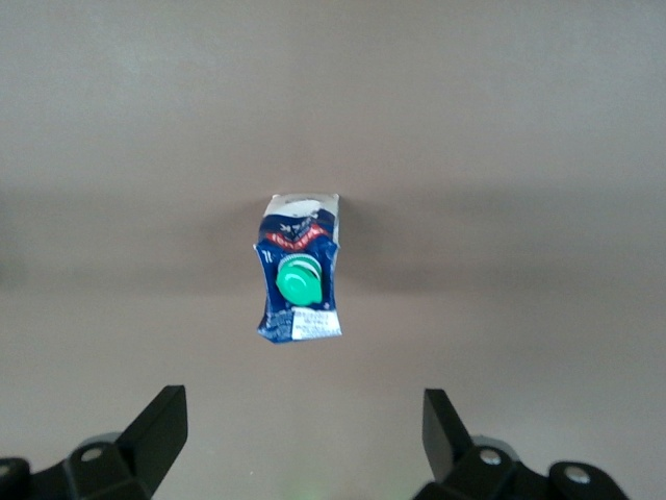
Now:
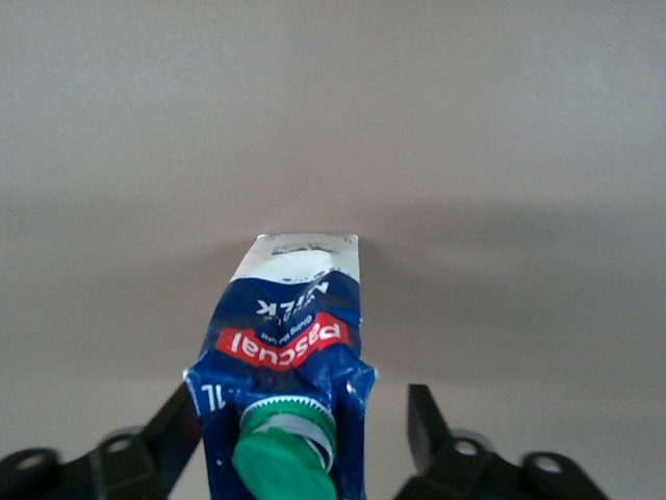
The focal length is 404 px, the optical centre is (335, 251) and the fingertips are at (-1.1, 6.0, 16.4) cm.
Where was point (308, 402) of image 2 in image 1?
[308, 257]
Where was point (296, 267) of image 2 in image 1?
[300, 208]
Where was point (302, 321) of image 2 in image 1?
[304, 230]
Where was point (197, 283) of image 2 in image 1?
[233, 228]
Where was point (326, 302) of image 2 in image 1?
[316, 221]
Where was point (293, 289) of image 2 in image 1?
[299, 219]
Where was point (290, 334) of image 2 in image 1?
[299, 236]
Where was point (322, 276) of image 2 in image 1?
[314, 211]
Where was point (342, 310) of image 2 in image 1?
[325, 224]
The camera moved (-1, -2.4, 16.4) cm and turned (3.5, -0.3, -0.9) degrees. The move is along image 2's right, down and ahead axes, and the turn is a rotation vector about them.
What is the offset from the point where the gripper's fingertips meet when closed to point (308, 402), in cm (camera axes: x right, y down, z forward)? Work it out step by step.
Same point in image 1: (308, 257)
Lens distortion: small
Without the rotation = (308, 257) rotated by (-3.5, 0.3, 0.9) degrees = (310, 281)
Shift in y = 281 - 402 = -121 px
Pixels from centre = 281 - 251 = 30 px
Depth = (focal length * move down - pixels from centre * move ahead) / shift = (404 * (-2.4) - 30 * 16.4) / (-121) = (-969.6 - 492) / (-121) = -1461.6 / (-121) = 12.1 cm
Right of the camera = (x - centre x) * depth / focal length = (308 - 335) * 12.1 / 404 = -0.8 cm
Down from the camera = (y - centre y) * depth / focal length = (402 - 251) * 12.1 / 404 = 4.5 cm
Offset = (right, down, depth) - fingertips = (-0.8, 4.5, 12.1) - (-1.1, 6.0, 16.4) = (0.3, -1.5, -4.3) cm
Between the fingers? no
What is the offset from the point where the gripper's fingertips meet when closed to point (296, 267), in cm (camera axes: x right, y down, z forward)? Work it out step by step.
Same point in image 1: (300, 208)
Lens distortion: small
Without the rotation = (300, 208) rotated by (-3.5, 0.3, 0.9) degrees = (303, 232)
Shift in y = 232 - 267 = -35 px
Pixels from centre = 232 - 251 = -19 px
Depth = (focal length * move down - pixels from centre * move ahead) / shift = (404 * (-2.4) - (-19) * 16.4) / (-35) = (-969.6 - (-311.6)) / (-35) = -658 / (-35) = 18.8 cm
Right of the camera = (x - centre x) * depth / focal length = (296 - 335) * 18.8 / 404 = -1.8 cm
Down from the camera = (y - centre y) * depth / focal length = (267 - 251) * 18.8 / 404 = 0.7 cm
Offset = (right, down, depth) - fingertips = (-1.8, 0.7, 18.8) - (-1.1, 6.0, 16.4) = (-0.7, -5.3, 2.4) cm
Between the fingers? no
